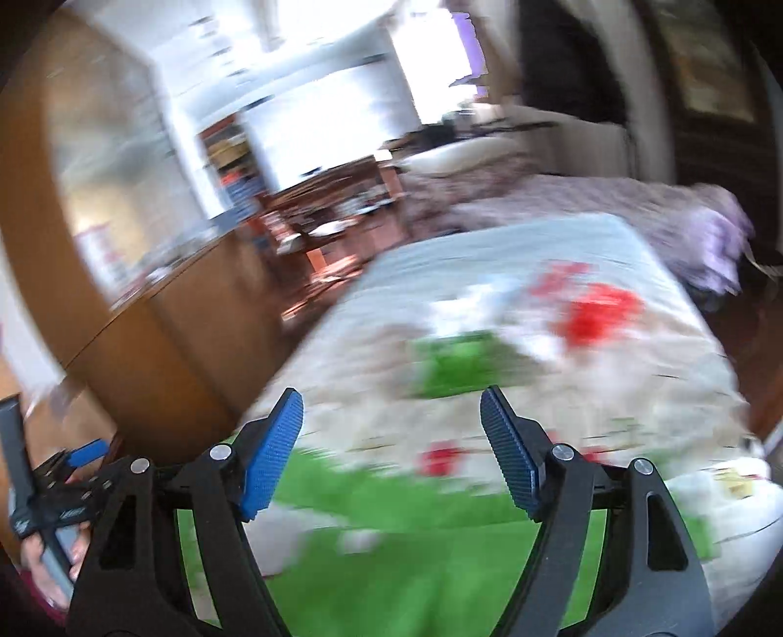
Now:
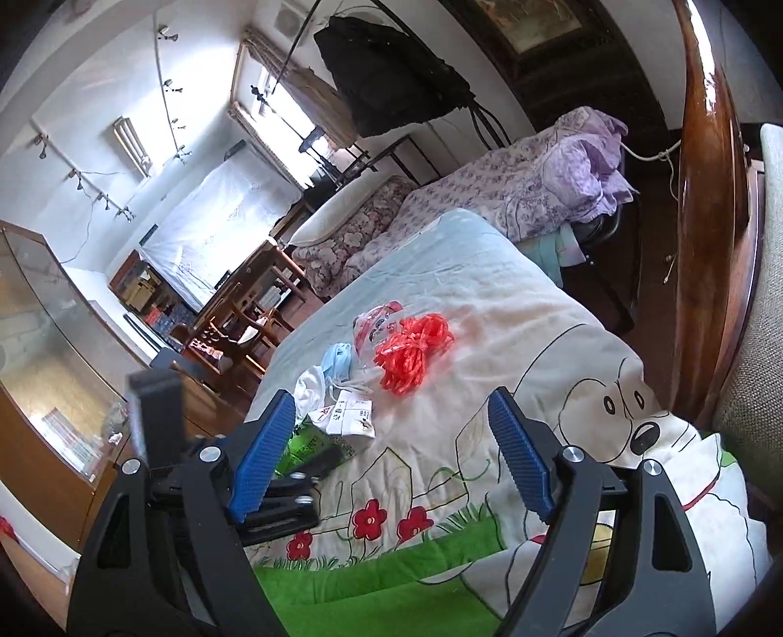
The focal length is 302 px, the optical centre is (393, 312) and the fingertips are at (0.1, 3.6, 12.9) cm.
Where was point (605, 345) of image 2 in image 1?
[731, 378]
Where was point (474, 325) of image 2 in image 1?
[650, 318]
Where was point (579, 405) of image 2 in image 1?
[709, 405]
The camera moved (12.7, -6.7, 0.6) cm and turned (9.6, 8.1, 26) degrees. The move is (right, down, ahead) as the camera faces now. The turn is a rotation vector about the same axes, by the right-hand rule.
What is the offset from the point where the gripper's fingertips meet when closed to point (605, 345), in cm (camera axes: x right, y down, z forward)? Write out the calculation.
Match in image 1: (731, 378)
Lens distortion: too large to triangulate
Depth ≈ 15.1 cm
Right of the camera ≈ 13.0 cm
Down from the camera ≈ 2.0 cm
Offset = (right, down, depth) - fingertips = (13.0, 2.0, 15.1) - (0.1, 3.6, 12.9) = (12.9, -1.6, 2.2) cm
Between the fingers? no
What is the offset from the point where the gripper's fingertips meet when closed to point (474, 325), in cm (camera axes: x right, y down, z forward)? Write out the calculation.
Match in image 1: (650, 318)
Lens distortion: too large to triangulate
Depth ≈ 23.9 cm
Right of the camera ≈ 6.6 cm
Down from the camera ≈ 1.0 cm
Offset = (right, down, depth) - fingertips = (6.6, 1.0, 23.9) - (0.1, 3.6, 12.9) = (6.5, -2.6, 11.0) cm
Between the fingers? no
